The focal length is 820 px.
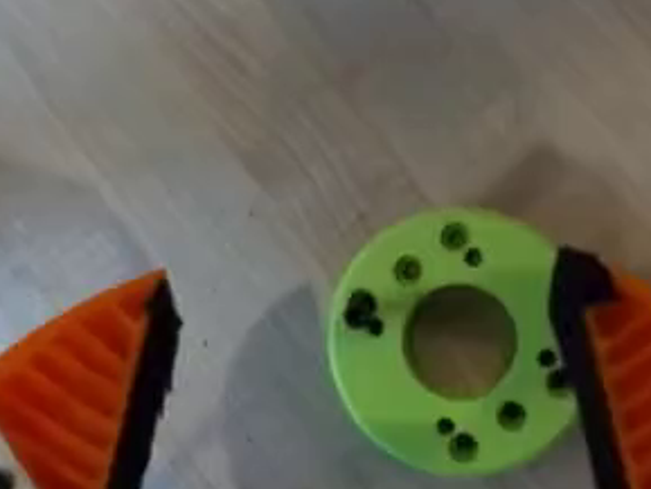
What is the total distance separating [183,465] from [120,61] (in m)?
0.16

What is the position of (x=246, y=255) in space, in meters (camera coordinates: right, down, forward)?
(-0.030, 0.004, 0.317)

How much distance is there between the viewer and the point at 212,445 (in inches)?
12.28

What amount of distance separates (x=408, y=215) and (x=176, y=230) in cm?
9.0

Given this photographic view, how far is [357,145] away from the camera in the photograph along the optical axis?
1.035ft

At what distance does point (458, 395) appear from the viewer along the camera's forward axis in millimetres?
293

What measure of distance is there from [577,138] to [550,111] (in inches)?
0.56

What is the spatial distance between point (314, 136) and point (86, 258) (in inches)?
4.00

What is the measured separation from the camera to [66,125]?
33.5 cm

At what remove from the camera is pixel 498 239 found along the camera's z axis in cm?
28.3

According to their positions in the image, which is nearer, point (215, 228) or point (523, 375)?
point (523, 375)

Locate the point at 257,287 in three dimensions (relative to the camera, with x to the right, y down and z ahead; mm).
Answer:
(-26, 16, 315)

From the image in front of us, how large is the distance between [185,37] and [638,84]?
17.4cm

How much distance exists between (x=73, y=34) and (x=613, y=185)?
0.721 ft

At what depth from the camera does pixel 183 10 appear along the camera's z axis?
0.33m

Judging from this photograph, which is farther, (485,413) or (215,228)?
(215,228)

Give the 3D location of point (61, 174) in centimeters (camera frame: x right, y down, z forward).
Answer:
(-10.5, -2.8, 33.3)

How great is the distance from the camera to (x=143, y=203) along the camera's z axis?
12.83 inches

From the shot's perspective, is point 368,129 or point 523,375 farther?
point 368,129

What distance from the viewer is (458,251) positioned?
0.936 ft

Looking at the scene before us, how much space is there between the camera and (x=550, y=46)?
1.011 feet
